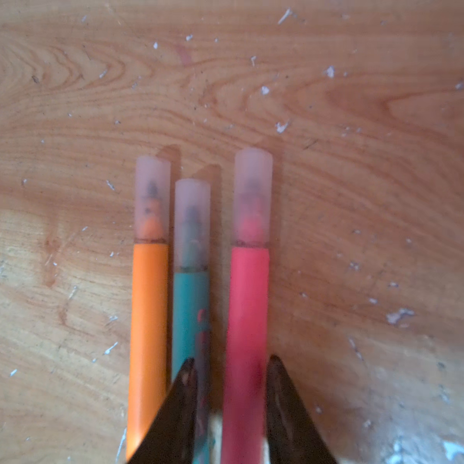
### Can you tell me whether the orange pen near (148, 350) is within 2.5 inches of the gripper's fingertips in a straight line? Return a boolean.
true

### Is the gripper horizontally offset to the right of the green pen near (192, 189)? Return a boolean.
true

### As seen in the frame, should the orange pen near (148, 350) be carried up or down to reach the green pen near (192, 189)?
up

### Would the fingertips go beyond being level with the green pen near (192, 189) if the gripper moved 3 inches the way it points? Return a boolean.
true

